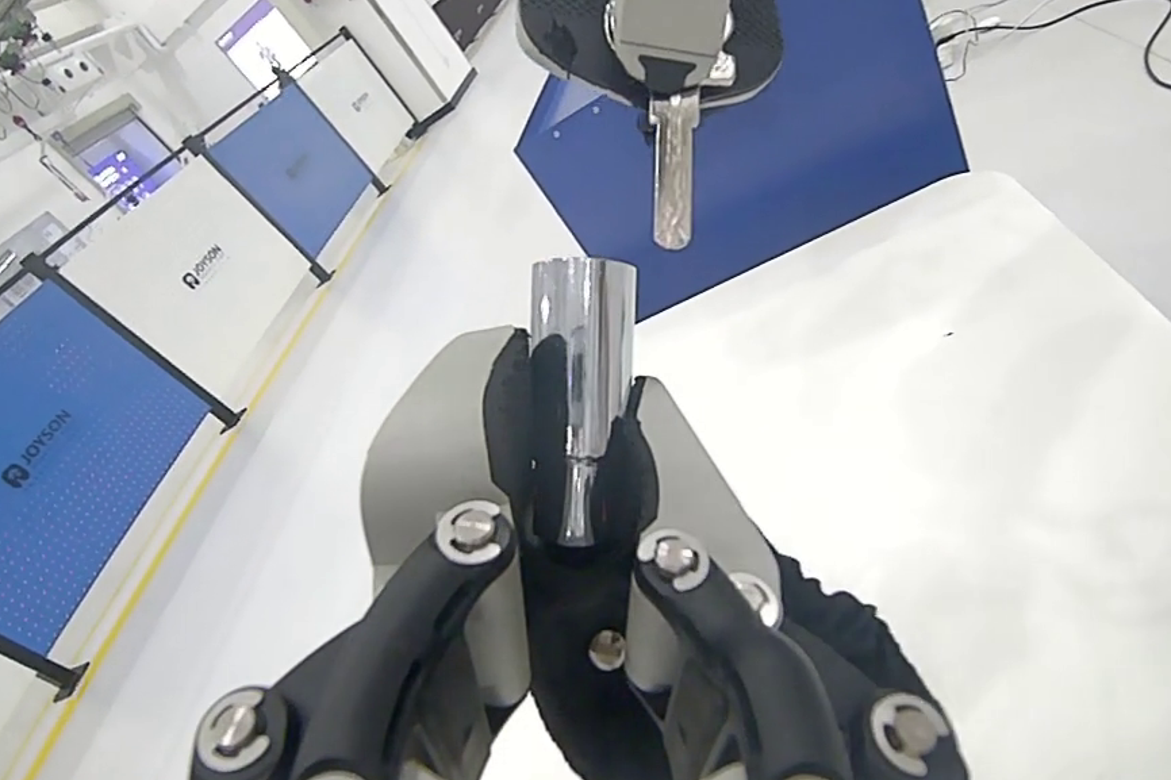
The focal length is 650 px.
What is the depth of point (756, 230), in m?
0.720
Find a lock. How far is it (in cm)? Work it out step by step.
Location: (579, 375)
Opposite edges: (570, 544), (585, 258)
Apparent span = √((585 − 570)² + (544 − 258)²) = 286 px
Actual span ≈ 5.1 cm
Depth = focal length × actual span / apparent span = 650 × 5.1 / 286 = 11.6 cm
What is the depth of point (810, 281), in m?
0.612
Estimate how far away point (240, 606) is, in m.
2.071
